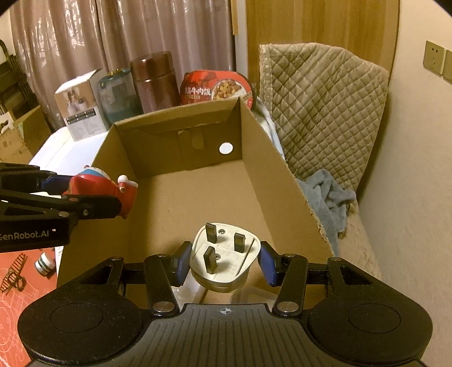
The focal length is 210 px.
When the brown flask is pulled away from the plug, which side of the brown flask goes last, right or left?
Right
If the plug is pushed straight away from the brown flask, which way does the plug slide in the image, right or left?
Right
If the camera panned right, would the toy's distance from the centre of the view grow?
Yes
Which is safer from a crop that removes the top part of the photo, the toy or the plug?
The plug
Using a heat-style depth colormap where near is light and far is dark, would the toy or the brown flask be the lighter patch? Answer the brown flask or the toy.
The toy
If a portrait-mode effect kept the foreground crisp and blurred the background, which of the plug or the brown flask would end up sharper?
The plug
